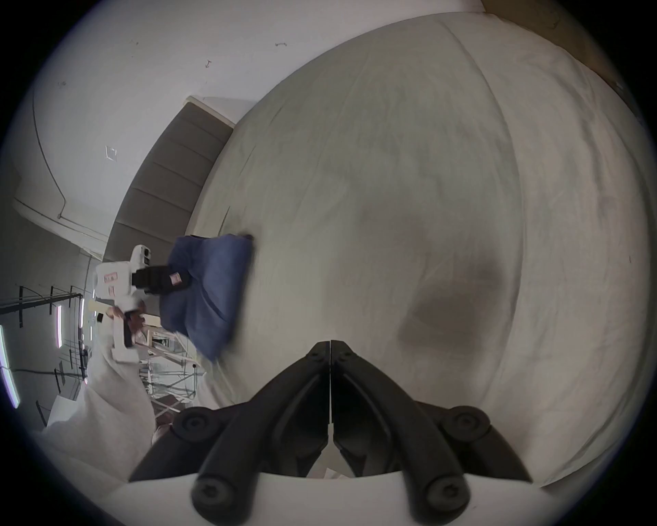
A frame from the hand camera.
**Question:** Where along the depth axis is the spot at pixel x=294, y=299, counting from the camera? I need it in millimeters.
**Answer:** about 189 mm

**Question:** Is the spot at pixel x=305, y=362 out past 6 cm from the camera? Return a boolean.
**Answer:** true

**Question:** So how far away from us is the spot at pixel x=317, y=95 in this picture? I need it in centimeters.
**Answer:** about 31.7 cm

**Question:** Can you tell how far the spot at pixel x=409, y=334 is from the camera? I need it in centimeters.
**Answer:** about 11.9 cm

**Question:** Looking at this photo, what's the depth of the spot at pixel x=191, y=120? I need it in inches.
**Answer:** about 26.7 in

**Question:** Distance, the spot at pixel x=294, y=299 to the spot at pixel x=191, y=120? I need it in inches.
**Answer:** about 46.1 in

